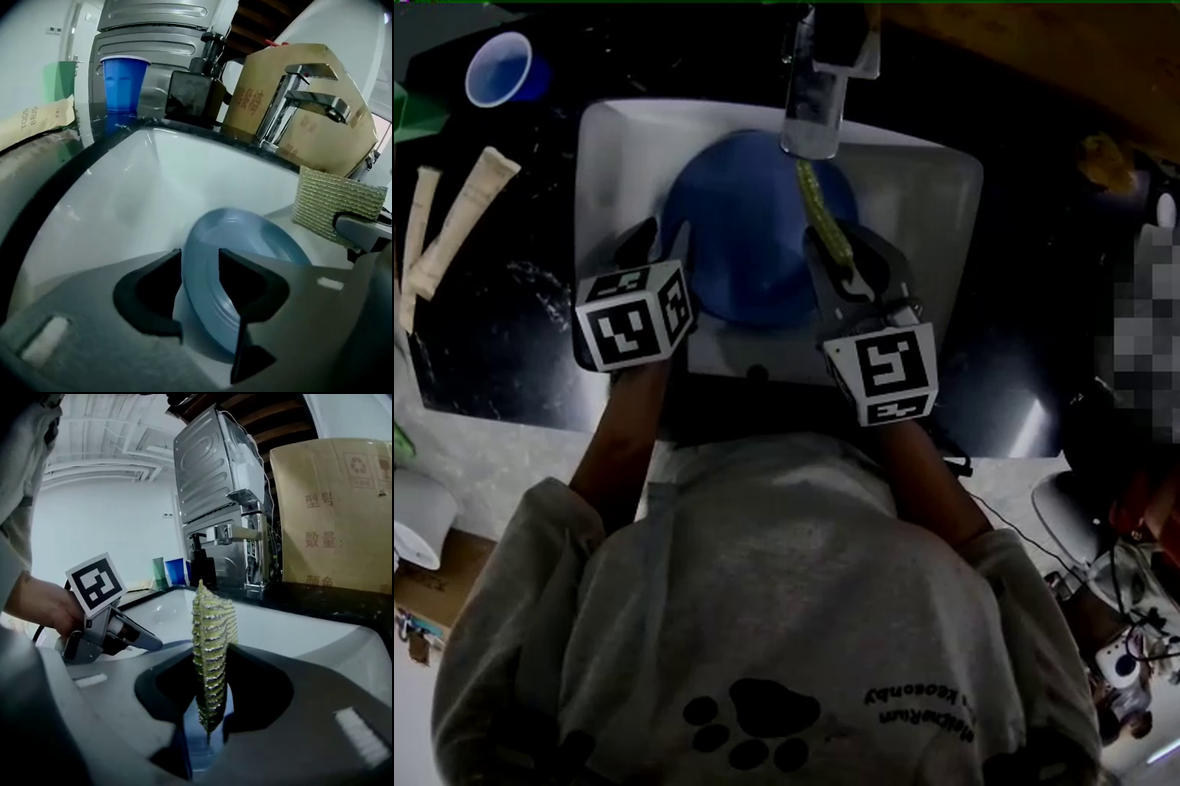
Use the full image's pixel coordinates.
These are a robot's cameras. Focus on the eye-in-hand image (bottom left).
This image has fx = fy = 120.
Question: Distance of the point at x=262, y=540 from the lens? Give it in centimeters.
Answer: That's 17.7 cm.

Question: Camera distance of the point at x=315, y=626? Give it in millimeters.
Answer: That's 106 mm.

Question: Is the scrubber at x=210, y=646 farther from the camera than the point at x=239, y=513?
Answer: no

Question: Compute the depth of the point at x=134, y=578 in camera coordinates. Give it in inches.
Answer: 78.9 in from the camera.

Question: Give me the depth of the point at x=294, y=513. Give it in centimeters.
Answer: Approximately 14.6 cm.

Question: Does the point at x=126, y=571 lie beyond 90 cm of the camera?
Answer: yes

